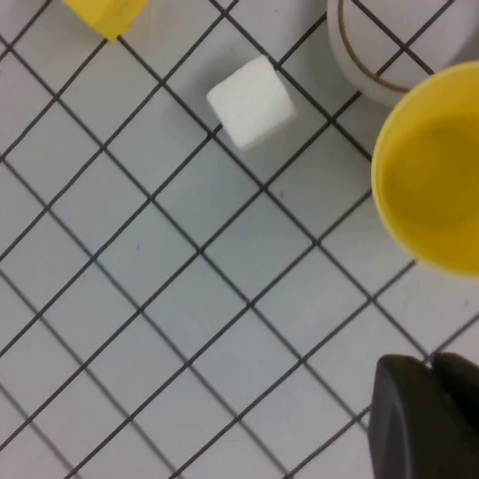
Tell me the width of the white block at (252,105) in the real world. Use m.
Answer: Around 0.034 m.
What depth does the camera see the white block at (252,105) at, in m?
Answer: Around 0.298 m.
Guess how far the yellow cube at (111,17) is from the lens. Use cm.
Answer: Around 31.7 cm.
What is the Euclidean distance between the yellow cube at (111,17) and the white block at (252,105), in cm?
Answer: Around 8.9 cm.
